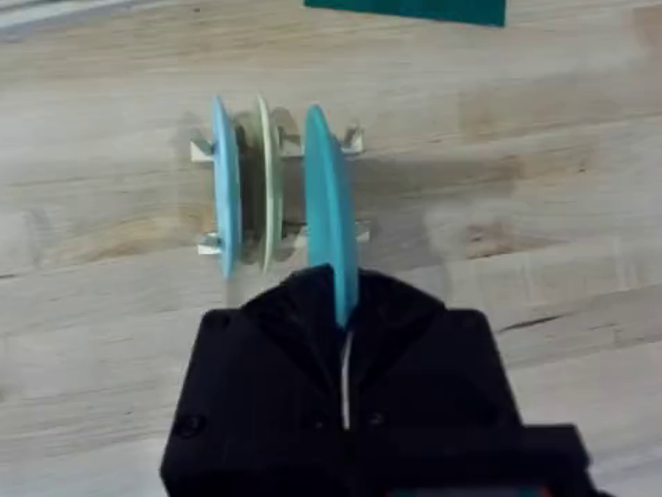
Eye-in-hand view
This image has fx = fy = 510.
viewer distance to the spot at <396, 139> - 396 mm.
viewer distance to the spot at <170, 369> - 382 mm.
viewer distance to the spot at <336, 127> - 393 mm.
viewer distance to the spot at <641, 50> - 412 mm.
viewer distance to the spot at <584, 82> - 408 mm.
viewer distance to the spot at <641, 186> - 411 mm.
